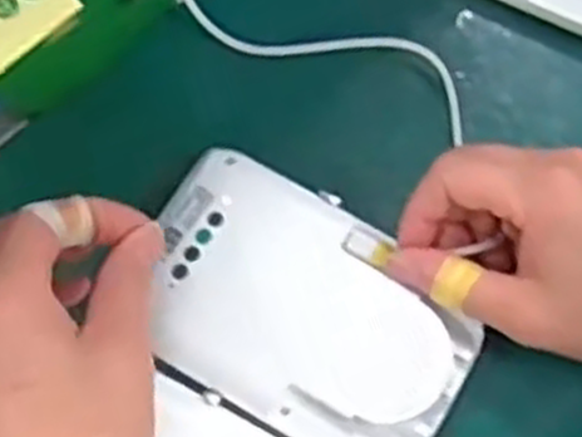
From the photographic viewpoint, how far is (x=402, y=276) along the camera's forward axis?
1.429 feet

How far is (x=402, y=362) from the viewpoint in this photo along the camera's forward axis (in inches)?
17.17

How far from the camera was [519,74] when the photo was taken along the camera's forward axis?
485mm

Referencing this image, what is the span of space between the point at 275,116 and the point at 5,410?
0.21 meters

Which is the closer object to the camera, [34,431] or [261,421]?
[34,431]

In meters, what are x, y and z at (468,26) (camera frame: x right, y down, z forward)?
(0.089, -0.096, 0.494)

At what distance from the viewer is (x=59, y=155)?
502 millimetres

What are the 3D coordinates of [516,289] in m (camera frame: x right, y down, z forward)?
(0.093, 0.029, 0.408)

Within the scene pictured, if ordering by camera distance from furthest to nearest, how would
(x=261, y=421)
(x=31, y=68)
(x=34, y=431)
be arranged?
(x=31, y=68) > (x=261, y=421) > (x=34, y=431)

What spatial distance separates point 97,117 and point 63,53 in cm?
3.5

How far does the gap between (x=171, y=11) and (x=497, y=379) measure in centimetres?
23.5

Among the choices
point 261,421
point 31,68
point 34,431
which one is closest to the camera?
point 34,431

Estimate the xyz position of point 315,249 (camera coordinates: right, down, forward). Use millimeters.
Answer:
(12, 13, 452)

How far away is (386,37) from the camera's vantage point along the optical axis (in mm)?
487

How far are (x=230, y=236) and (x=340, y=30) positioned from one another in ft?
0.39

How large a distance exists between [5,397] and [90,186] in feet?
0.56

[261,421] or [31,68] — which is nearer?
[261,421]

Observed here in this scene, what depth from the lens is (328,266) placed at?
17.66 inches

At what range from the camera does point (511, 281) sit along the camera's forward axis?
1.342 feet

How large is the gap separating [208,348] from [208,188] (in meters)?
0.07

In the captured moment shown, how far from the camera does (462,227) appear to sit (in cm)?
44.4

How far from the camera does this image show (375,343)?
43.9 centimetres
